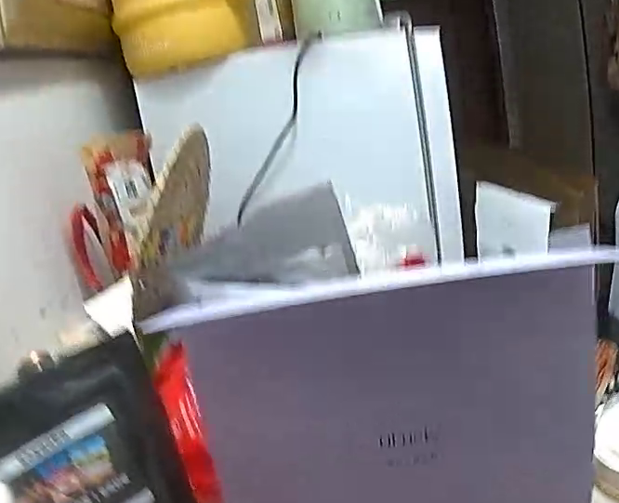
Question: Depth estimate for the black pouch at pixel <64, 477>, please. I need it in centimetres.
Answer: 27.0 cm.

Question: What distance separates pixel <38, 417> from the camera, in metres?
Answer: 0.270 m.

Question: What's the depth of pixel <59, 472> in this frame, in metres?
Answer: 0.269 m.

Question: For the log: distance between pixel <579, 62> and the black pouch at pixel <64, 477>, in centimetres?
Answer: 324.4 cm.

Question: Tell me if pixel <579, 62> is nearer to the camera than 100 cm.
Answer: No.

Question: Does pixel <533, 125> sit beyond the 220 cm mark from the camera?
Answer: Yes.

